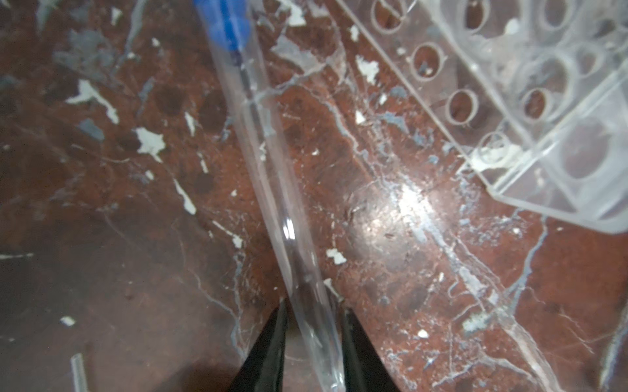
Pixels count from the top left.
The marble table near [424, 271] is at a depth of 0.10 meters.
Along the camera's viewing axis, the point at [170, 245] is 0.09 meters out.
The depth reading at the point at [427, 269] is 0.09 meters.
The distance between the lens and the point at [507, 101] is 0.08 meters.
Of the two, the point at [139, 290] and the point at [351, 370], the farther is the point at [139, 290].
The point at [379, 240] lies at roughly 0.09 meters from the camera.
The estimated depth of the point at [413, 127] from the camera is 0.08 meters.
